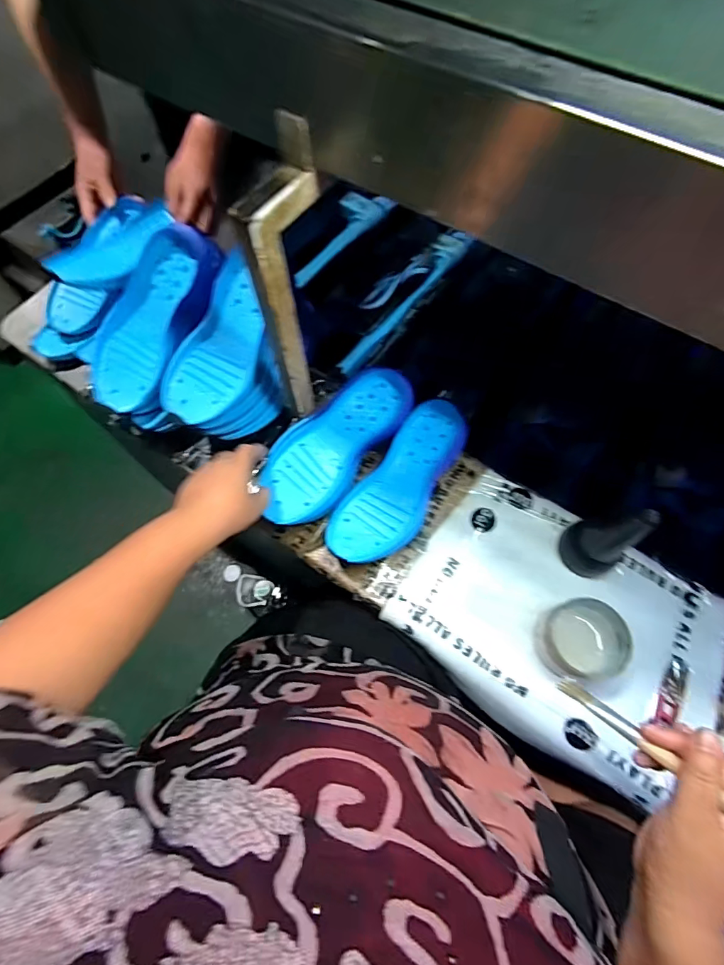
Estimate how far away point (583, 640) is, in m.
0.482
